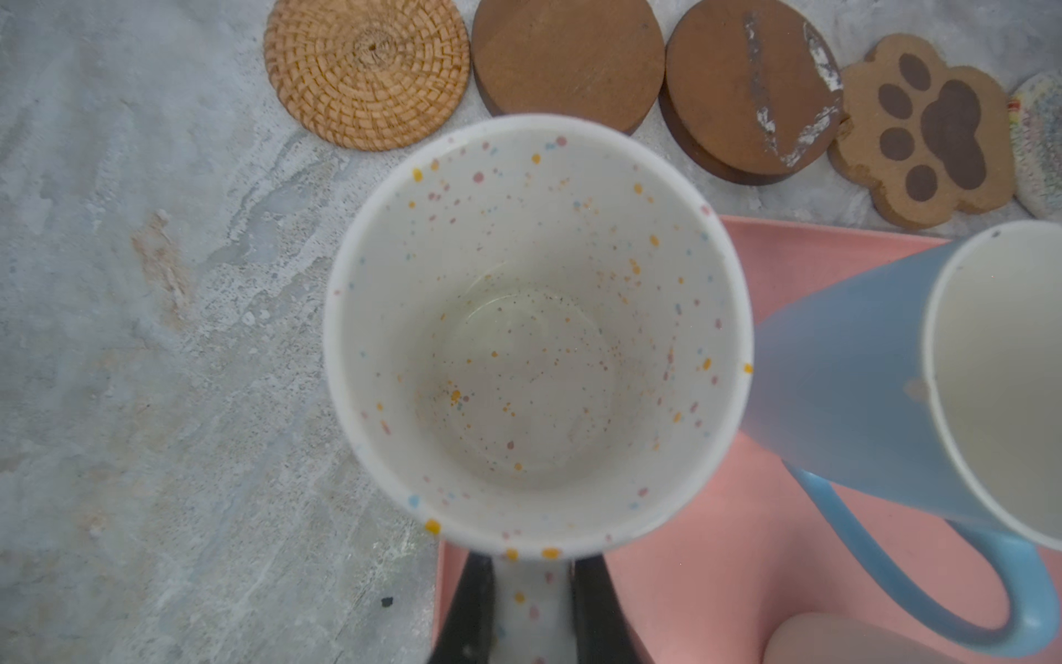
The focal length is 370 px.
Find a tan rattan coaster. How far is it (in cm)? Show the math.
Location: (366, 63)
Edges: (269, 75), (467, 75)
Apparent size = 467 - 269 = 198 px
Real size ~ 10.2 cm
Depth = focal length * real size / apparent size = 370 * 10.2 / 198 = 19.1 cm
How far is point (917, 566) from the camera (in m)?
0.195
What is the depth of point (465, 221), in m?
0.089
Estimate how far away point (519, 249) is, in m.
0.106
